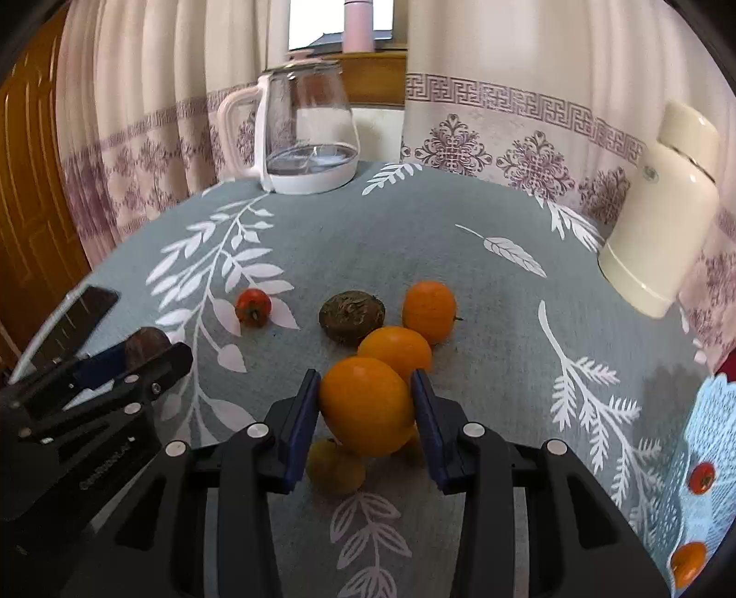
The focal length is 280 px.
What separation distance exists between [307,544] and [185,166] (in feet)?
2.61

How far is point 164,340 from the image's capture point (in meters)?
0.13

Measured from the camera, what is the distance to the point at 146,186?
71.9 cm

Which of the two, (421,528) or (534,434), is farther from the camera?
(534,434)

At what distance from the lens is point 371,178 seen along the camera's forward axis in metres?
0.39

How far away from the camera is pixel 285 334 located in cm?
18.8

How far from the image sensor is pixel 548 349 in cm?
17.4

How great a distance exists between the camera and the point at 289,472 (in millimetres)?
64

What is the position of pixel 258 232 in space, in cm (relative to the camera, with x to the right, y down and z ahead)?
(-11.6, -7.1, 28.1)

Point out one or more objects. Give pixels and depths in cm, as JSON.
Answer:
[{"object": "orange", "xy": [366, 406], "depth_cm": 10.0}]

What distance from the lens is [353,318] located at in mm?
174

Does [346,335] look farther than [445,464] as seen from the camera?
Yes

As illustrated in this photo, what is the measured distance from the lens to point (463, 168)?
0.46 meters

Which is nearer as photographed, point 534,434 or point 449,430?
point 449,430

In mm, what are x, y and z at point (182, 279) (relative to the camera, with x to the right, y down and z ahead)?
(-174, -19, 227)

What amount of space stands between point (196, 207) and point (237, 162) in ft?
0.28

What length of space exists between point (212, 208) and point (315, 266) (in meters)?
0.21

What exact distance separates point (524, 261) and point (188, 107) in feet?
2.52
